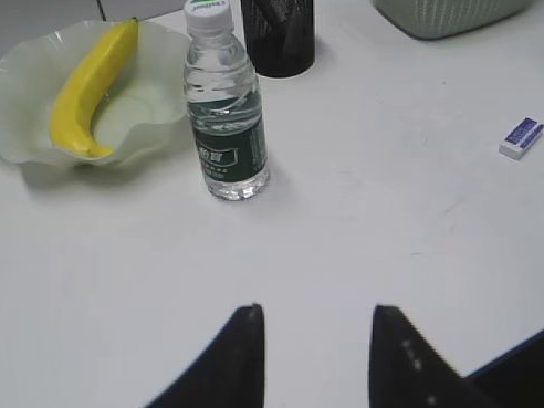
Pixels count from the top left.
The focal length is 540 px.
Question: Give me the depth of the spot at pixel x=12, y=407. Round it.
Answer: ~0.37 metres.

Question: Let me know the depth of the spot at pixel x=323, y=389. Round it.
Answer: ~0.37 metres.

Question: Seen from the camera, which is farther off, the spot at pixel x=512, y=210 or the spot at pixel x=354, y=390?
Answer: The spot at pixel x=512, y=210.

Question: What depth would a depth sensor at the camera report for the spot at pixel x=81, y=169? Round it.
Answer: ~0.52 metres.

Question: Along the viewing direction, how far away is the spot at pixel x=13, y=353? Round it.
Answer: ~0.40 metres.

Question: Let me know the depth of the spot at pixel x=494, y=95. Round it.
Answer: ~0.56 metres.

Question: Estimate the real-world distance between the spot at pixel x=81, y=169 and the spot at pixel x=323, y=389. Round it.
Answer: ~0.31 metres.

